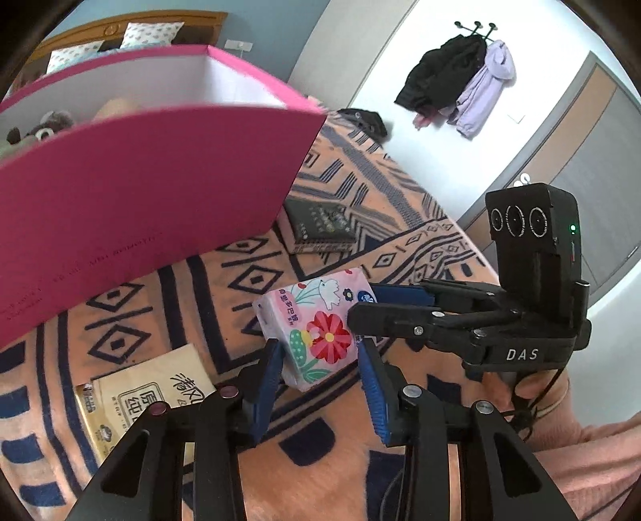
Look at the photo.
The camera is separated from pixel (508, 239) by 5.5 inches.
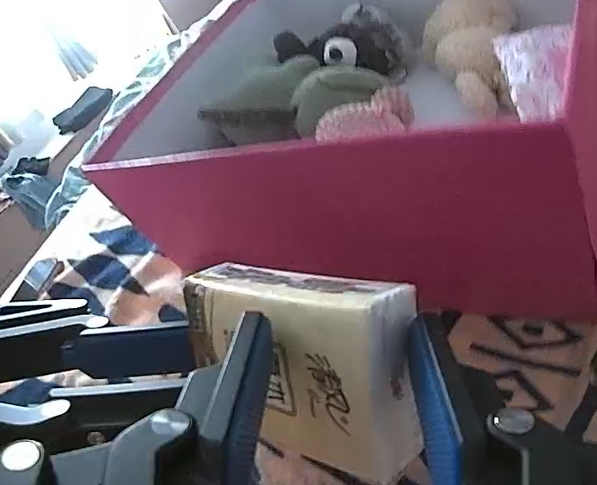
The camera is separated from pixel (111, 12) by 91.5 inches.
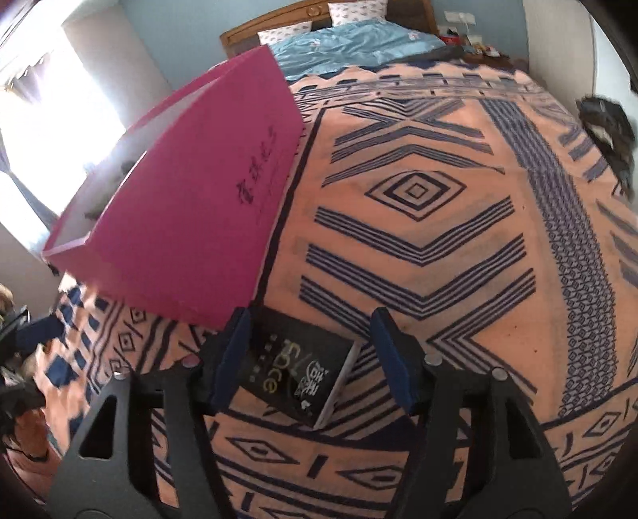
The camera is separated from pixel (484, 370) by 3.4 inches.
